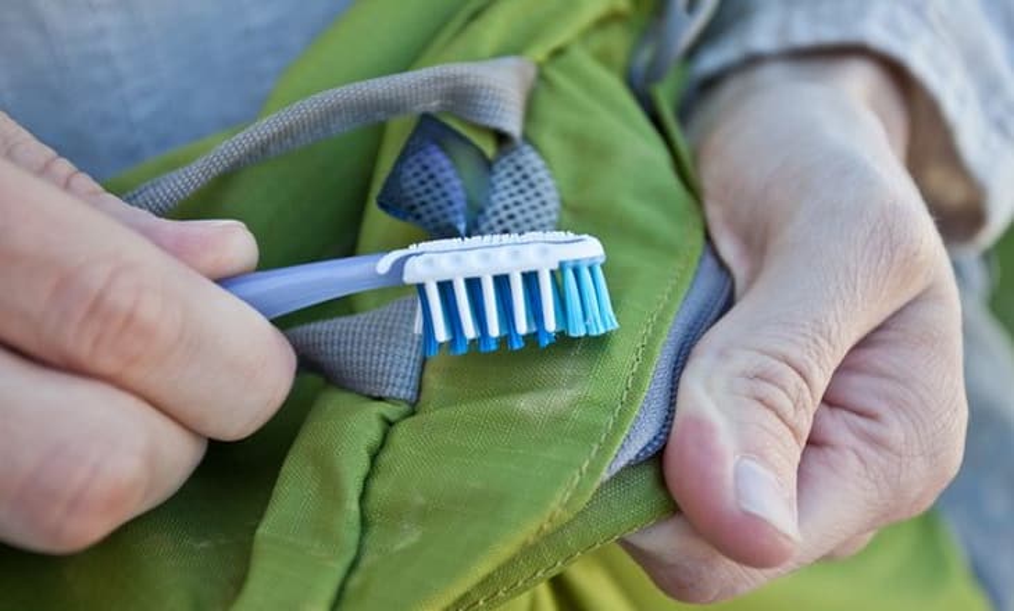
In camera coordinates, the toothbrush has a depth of 22.8 centimetres.
